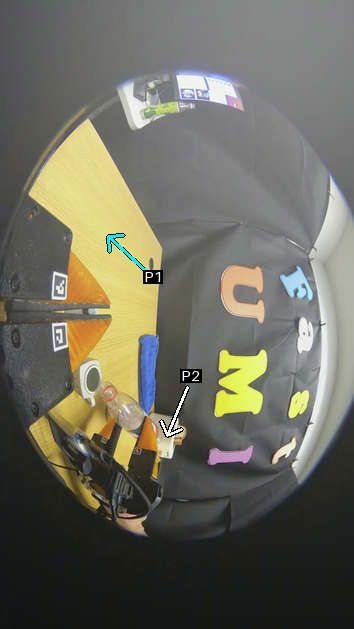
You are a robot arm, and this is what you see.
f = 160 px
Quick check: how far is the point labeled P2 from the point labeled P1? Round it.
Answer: Roughly 0.70 m
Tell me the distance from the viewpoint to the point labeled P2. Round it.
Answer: Roughly 0.49 m
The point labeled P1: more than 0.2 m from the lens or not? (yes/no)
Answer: Yes
